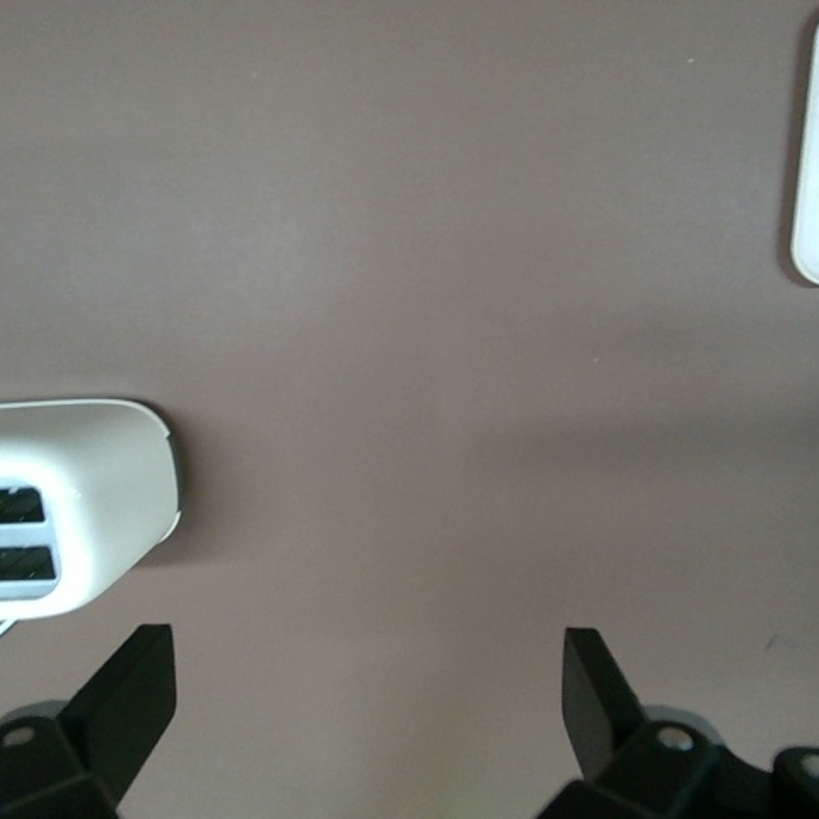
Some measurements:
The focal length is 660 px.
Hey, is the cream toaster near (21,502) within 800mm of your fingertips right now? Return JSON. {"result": true}
